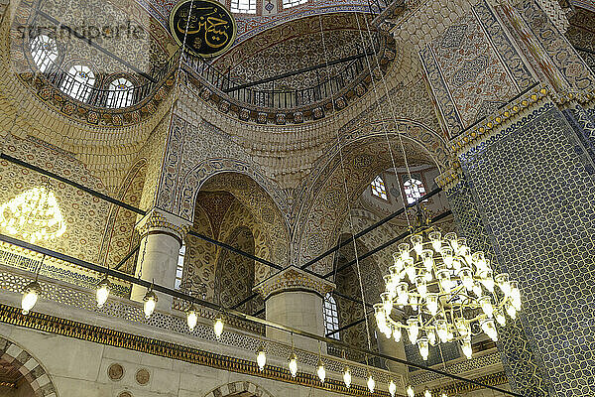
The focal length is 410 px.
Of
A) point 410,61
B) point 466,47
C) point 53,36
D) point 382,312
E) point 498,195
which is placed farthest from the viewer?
point 53,36

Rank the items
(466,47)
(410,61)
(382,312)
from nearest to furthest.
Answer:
(382,312) → (466,47) → (410,61)

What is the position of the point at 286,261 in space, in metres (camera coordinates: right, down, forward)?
(-0.23, 1.29, 8.44)

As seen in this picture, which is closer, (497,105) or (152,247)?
(497,105)

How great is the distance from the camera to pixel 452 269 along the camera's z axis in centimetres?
431

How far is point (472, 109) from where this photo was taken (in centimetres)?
571

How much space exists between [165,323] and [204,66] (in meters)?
6.40

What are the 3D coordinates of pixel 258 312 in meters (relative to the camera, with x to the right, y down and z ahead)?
(-0.92, 2.68, 9.76)

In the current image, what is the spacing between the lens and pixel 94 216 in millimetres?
8711

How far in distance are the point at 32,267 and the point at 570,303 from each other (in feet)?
25.0

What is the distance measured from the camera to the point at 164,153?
7.48m

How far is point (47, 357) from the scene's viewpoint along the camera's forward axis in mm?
4371

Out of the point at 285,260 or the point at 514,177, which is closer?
the point at 514,177

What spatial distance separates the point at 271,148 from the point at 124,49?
187 inches

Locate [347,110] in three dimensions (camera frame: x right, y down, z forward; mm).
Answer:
(1076, -1886, 8883)

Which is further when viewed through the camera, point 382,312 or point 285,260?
point 285,260

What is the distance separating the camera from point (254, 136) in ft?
30.0

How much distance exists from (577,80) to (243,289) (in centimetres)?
786

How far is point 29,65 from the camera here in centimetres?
798

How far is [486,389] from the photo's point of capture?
8383 millimetres

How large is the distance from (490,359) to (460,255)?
5602 millimetres

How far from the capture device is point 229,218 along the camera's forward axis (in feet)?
34.0

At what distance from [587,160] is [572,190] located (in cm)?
37
